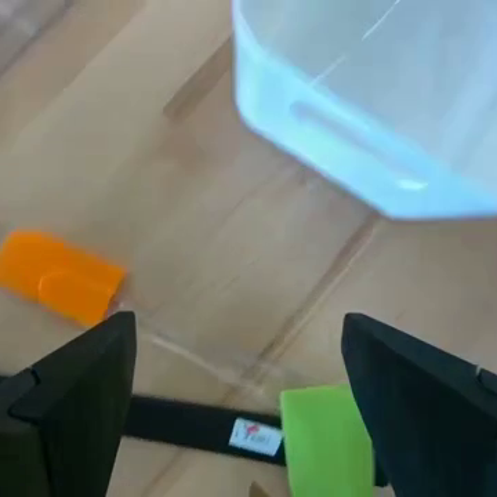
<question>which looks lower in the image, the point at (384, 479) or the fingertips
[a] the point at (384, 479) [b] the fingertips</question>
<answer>[a]</answer>
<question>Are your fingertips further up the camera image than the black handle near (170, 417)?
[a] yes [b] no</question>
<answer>[a]</answer>
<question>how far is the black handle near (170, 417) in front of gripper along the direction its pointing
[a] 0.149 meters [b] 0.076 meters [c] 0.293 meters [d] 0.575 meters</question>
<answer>[b]</answer>
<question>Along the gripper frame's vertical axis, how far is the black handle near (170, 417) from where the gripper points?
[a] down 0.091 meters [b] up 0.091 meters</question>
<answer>[a]</answer>
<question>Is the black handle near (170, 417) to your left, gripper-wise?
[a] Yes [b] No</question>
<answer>[a]</answer>
